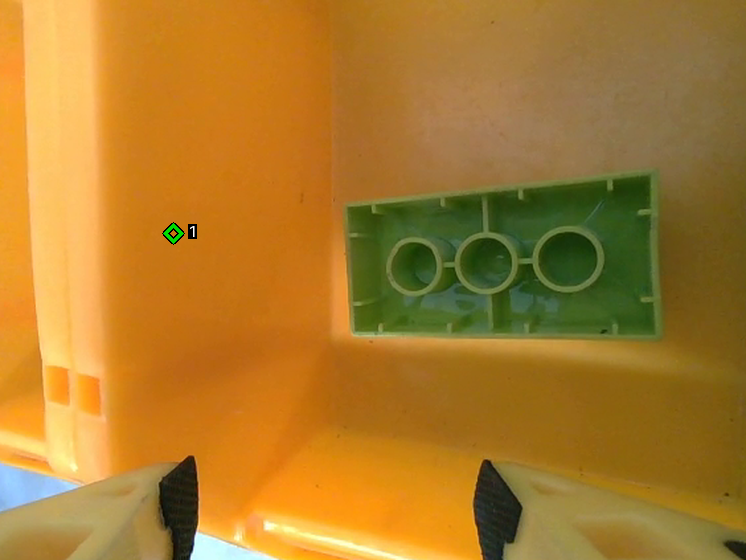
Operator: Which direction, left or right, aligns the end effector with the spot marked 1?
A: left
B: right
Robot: A: left
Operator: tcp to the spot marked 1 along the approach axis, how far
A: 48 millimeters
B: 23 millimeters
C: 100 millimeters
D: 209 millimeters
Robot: B: 23 millimeters
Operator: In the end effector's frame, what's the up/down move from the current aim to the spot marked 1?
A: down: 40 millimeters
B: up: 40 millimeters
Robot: B: up: 40 millimeters
